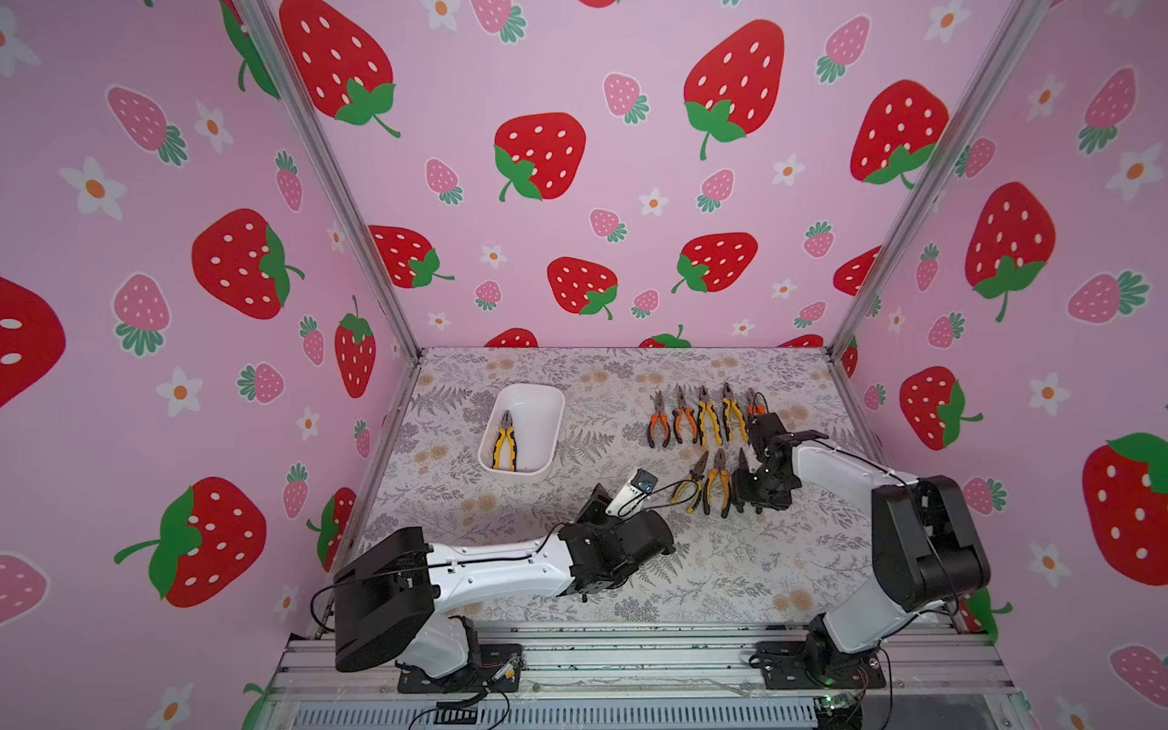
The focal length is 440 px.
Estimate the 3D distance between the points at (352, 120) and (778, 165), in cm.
82.0
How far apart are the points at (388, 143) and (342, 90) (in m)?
0.100
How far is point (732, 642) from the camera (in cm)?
78.9
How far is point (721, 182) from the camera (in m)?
0.926
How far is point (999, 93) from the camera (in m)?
0.761
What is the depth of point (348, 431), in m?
0.987
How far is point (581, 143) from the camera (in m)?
0.868
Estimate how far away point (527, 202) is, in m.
0.956
